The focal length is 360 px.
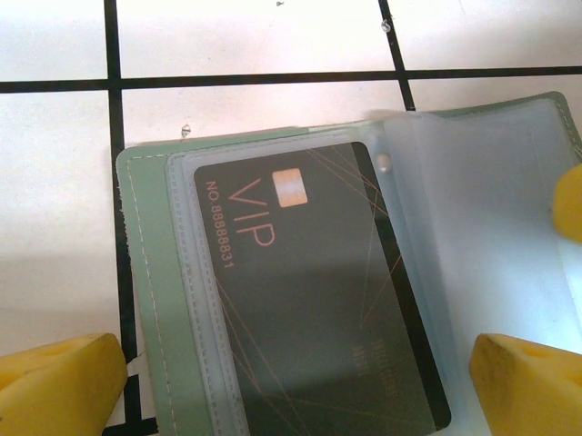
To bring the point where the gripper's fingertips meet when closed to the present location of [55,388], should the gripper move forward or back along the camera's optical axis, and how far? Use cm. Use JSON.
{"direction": "back", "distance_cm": 2.4}

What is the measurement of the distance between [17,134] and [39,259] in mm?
38

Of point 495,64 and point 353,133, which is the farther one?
point 495,64

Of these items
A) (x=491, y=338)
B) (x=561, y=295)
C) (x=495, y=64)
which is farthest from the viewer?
(x=495, y=64)

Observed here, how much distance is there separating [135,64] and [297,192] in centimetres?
6.8

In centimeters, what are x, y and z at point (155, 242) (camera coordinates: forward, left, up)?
(9.4, 3.5, -0.6)

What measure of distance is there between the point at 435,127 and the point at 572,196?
0.164 ft

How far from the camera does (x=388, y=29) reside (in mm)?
137

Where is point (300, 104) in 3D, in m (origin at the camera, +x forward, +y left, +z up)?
(0.122, -0.004, 0.039)

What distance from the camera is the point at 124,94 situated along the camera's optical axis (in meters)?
0.112

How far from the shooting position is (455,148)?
0.390ft

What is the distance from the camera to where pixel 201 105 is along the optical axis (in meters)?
0.116

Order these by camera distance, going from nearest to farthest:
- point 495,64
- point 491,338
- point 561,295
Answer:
point 491,338, point 561,295, point 495,64

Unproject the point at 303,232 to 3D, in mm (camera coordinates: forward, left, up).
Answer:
(102, -4, -3)

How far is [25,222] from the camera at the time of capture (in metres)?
0.098

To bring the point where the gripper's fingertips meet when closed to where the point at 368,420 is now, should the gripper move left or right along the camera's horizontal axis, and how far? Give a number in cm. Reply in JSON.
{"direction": "right", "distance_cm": 1.9}

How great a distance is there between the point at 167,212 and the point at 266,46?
0.230ft

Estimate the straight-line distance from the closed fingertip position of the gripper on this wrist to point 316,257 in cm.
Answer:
2.5

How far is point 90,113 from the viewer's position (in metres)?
0.109

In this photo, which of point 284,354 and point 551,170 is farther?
point 551,170

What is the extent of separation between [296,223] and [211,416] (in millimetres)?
53

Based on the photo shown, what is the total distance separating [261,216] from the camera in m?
0.101

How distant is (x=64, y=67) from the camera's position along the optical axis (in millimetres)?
111

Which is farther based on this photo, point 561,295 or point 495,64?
point 495,64

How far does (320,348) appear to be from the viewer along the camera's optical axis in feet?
0.310

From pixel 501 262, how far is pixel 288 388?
0.075 metres

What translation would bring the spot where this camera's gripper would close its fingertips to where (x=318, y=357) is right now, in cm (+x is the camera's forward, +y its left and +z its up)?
(0.0, -0.6, -0.2)
